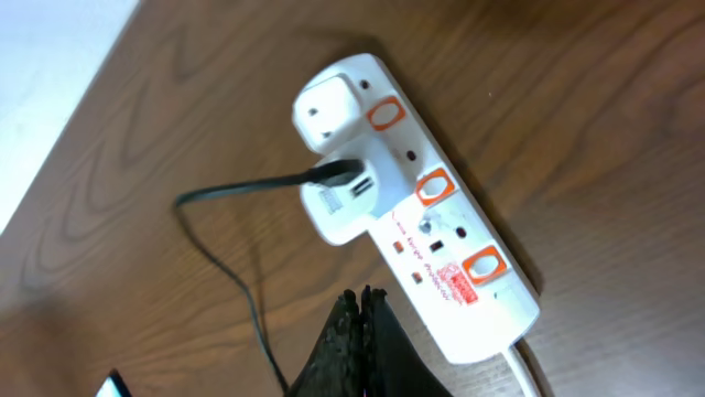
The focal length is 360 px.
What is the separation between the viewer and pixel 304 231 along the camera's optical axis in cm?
29.8

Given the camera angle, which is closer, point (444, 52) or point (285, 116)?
point (444, 52)

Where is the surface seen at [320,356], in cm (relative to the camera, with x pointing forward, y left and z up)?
(6.8, 0.5, -3.0)

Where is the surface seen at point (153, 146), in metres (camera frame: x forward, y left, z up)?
(0.379, 0.208, 0.054)

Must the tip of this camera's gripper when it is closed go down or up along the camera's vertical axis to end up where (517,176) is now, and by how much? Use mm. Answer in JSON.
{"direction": "up", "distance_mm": 47}

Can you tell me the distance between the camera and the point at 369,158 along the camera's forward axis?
0.641 feet

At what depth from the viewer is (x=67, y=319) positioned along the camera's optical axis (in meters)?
0.528

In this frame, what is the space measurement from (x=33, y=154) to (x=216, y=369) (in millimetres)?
385

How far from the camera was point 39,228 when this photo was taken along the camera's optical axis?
21.03 inches

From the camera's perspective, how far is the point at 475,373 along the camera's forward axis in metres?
0.243

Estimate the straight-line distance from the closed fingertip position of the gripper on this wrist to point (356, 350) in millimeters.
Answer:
26

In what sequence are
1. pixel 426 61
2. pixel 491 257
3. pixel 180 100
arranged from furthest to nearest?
pixel 180 100
pixel 426 61
pixel 491 257

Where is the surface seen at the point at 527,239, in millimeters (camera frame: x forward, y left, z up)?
(218, -109, -26)

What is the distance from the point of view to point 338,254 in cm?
28.4

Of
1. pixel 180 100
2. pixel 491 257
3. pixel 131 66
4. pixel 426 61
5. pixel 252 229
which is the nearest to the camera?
pixel 491 257

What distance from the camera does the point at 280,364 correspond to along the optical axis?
329 millimetres

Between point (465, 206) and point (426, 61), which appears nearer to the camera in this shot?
point (465, 206)

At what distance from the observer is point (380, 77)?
0.227 m

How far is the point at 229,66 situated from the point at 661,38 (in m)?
0.298

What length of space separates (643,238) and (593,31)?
115 mm

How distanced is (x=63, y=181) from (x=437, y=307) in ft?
1.708

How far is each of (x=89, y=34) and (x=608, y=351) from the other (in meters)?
0.514

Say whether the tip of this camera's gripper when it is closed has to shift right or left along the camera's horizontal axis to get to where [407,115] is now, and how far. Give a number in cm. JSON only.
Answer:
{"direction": "right", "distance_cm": 3.7}

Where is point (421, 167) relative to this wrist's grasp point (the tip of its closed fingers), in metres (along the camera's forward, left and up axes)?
(0.124, -0.044, 0.053)

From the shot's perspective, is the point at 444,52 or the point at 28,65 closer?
the point at 444,52

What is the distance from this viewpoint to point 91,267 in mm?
473

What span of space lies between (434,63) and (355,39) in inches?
2.44
